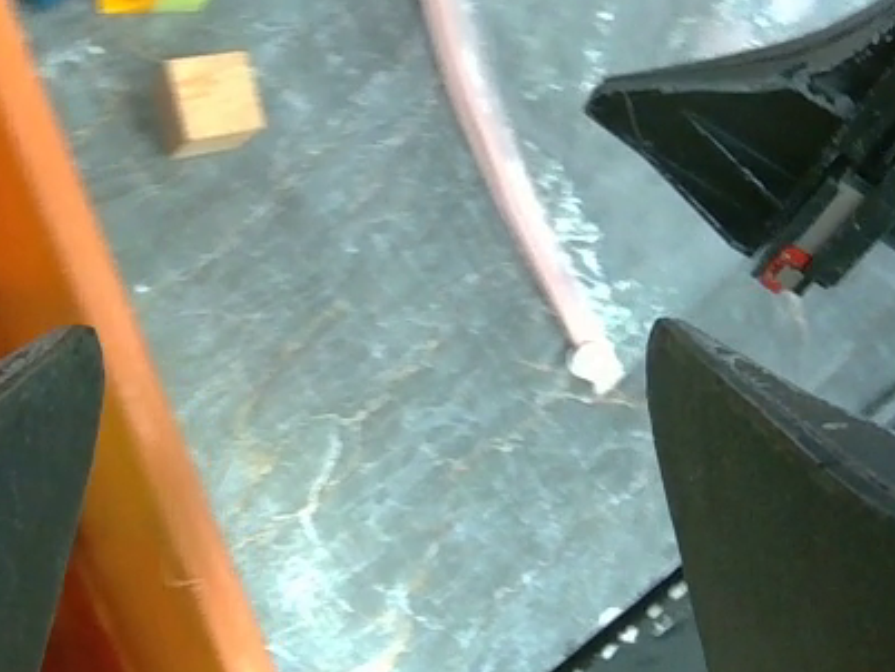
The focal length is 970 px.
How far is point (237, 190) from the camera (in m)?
0.370
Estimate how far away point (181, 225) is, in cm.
35.8
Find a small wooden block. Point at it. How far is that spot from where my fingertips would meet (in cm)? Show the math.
Where the fingertips would meet: at (370, 341), depth ~ 14.9 cm
Small wooden block: at (205, 90), depth ~ 34.0 cm
Ahead = object depth - fingertip depth = 34.0 - 14.9 = 19.1 cm
Right of the fingertips ~ -6.1 cm
Down from the fingertips ~ -6.5 cm
Distance = sqrt(ahead**2 + right**2 + down**2) = sqrt(19.1**2 + (-6.1)**2 + (-6.5)**2) = 21.1 cm
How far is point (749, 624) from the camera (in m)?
0.107
